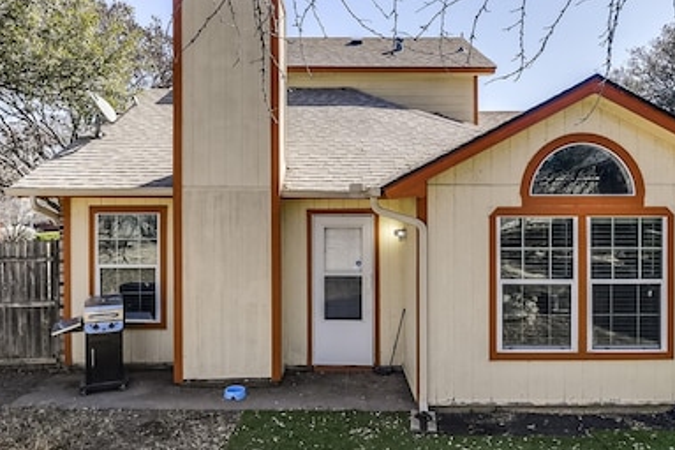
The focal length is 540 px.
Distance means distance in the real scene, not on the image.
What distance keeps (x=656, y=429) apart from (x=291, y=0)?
5.87 m

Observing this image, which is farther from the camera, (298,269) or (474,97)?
(474,97)

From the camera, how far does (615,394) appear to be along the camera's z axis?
6.22 metres

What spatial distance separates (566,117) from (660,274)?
6.80 feet

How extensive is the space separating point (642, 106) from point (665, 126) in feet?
1.08

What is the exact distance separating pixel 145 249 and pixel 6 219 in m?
23.4

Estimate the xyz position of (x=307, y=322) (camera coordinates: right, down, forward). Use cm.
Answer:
(-43, 138, 781)

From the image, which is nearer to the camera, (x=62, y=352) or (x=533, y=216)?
(x=533, y=216)

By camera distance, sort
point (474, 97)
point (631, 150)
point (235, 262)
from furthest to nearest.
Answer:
point (474, 97)
point (235, 262)
point (631, 150)

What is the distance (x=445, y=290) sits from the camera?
617 centimetres

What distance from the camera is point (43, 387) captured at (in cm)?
721

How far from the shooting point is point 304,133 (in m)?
9.20

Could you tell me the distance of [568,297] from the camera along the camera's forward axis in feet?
20.3

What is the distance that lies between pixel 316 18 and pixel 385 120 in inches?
311

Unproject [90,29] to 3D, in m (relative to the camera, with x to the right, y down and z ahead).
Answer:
(-5.22, -4.15, 11.35)

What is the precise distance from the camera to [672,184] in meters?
6.04

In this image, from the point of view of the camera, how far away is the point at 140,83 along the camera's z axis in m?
20.6

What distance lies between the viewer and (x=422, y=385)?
6.18 metres

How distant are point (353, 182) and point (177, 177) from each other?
2.35 meters

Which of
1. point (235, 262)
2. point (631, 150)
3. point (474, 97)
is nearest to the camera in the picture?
point (631, 150)

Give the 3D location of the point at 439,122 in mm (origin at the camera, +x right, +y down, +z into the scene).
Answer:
(2000, -2010, 10495)

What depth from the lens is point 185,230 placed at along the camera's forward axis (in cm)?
707
